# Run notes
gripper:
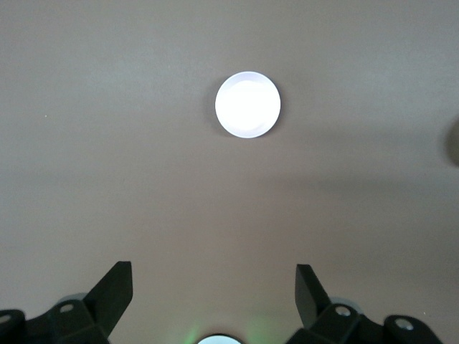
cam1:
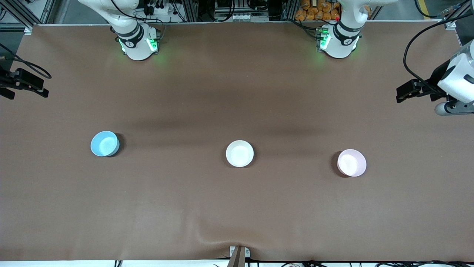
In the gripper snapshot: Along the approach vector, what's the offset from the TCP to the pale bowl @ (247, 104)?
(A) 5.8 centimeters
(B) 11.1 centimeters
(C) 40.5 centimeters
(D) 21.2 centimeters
(C) 40.5 centimeters
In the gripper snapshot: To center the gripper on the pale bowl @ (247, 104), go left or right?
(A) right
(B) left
(A) right
